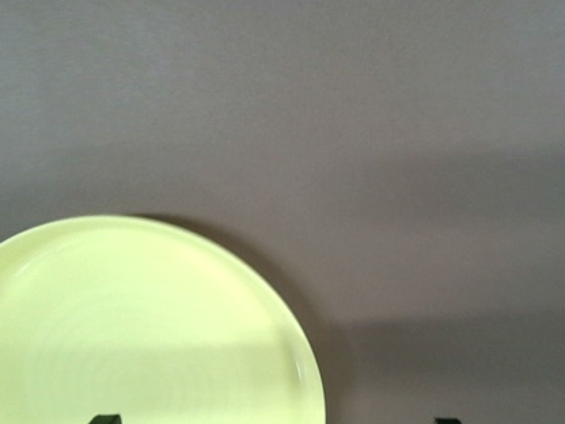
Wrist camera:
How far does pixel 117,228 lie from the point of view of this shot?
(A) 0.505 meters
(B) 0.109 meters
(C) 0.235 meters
C
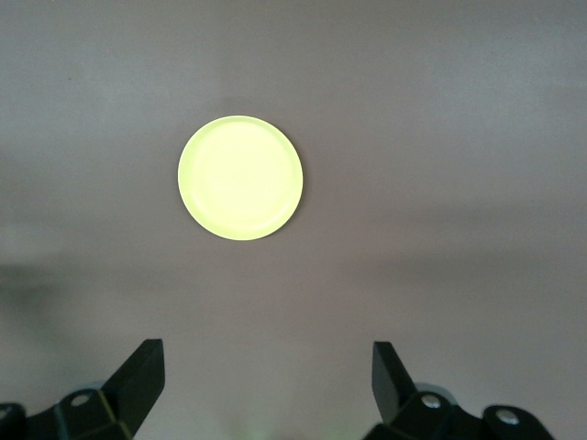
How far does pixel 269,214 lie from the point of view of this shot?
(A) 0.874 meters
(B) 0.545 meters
B
